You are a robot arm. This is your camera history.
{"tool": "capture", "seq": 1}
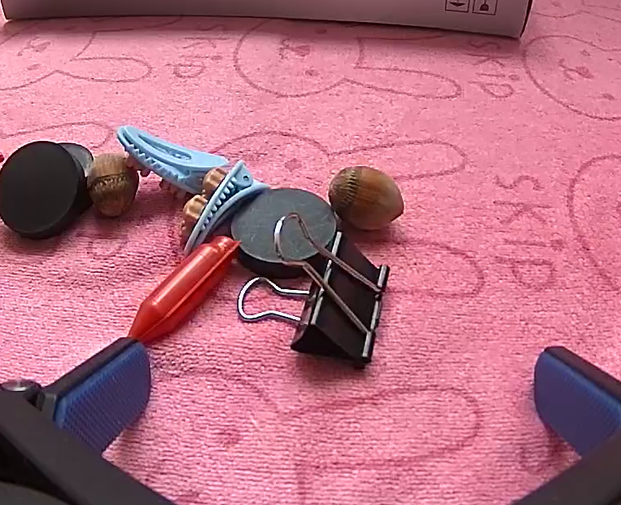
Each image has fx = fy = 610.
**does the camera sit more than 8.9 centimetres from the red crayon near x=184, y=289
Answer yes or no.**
Yes.

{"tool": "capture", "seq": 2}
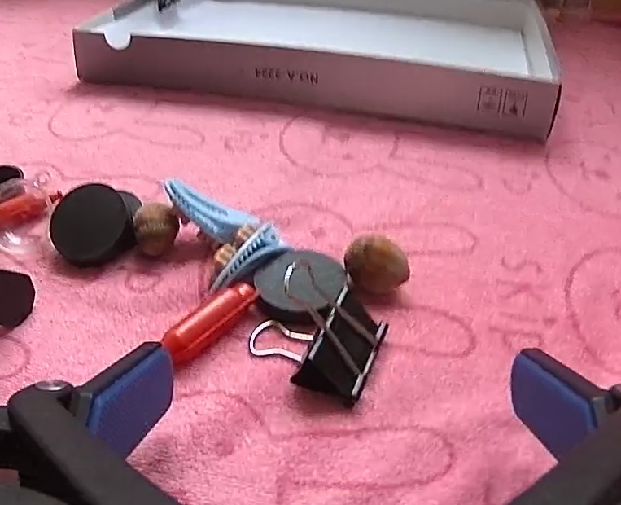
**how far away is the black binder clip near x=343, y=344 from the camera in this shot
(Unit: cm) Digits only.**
18.6

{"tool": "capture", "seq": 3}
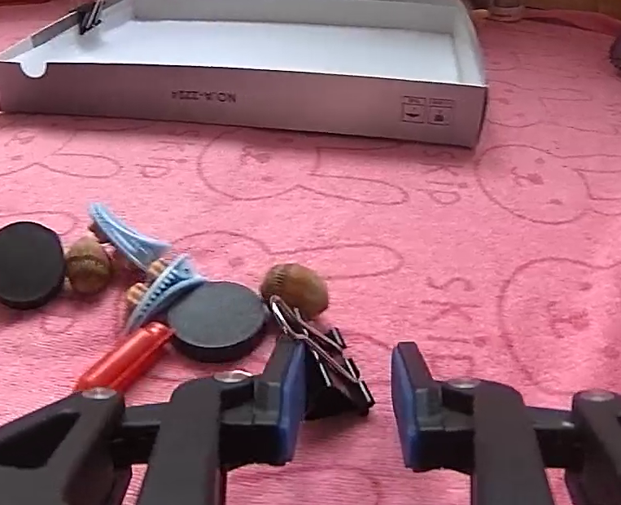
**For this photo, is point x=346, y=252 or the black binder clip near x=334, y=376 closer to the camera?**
black binder clip near x=334, y=376

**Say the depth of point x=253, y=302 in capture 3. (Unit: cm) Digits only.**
21.0

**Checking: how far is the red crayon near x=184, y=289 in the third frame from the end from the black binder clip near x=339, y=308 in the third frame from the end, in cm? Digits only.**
4.5

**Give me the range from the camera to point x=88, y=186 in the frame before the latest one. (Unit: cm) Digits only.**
23.2

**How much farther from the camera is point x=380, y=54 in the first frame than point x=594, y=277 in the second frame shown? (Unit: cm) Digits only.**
5.1

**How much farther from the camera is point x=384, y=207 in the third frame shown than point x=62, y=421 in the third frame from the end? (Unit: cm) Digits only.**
17.8

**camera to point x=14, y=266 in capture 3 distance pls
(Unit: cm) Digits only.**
20.8

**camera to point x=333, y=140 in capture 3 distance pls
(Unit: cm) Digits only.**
32.3

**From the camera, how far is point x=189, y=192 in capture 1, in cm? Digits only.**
20.7

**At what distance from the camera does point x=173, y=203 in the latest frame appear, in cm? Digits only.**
26.9

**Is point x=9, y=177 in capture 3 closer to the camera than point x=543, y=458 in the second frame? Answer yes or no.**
No.

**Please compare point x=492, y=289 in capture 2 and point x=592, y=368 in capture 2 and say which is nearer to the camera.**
point x=592, y=368 in capture 2

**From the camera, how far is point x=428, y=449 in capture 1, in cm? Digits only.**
14.6

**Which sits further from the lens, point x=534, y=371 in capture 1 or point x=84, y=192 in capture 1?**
point x=84, y=192 in capture 1

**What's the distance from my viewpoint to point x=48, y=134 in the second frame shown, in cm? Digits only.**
31.7

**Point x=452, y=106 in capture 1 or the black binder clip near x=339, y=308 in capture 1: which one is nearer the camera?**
black binder clip near x=339, y=308 in capture 1

